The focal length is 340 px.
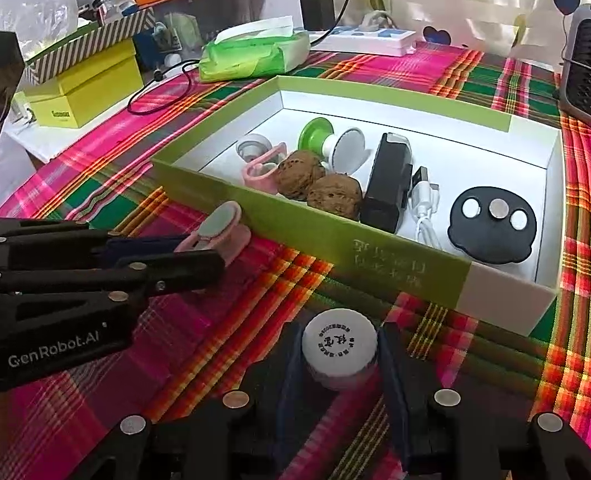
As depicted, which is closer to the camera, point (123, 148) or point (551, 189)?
point (551, 189)

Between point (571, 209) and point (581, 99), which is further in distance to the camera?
point (581, 99)

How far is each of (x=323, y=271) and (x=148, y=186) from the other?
175mm

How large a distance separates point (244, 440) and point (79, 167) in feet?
1.247

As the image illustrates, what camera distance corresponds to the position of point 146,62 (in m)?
0.588

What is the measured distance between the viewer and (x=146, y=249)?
0.530 feet

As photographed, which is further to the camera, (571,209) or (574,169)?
(574,169)

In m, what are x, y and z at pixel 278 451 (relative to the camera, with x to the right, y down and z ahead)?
(-0.005, 0.050, 0.070)

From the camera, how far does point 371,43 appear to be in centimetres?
41.9

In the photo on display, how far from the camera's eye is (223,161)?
0.264 meters

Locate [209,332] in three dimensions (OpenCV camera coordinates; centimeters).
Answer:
(-4.3, 4.5, 16.0)

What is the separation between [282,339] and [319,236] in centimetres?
6.5

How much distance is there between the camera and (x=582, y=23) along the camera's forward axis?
190mm

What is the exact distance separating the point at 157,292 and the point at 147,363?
4.5 centimetres

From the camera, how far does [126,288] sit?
4.60 inches

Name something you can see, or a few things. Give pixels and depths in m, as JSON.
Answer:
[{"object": "black disc", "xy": [494, 224], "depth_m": 0.150}, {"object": "green tissue pack", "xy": [255, 51], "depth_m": 0.390}, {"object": "pink-and-grey clip", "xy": [222, 230], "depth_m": 0.173}, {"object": "green cardboard box", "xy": [311, 230], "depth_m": 0.163}, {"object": "small white-capped jar", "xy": [340, 347], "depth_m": 0.115}]

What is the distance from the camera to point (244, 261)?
0.615 ft

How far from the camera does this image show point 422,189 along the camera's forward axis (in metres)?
0.177
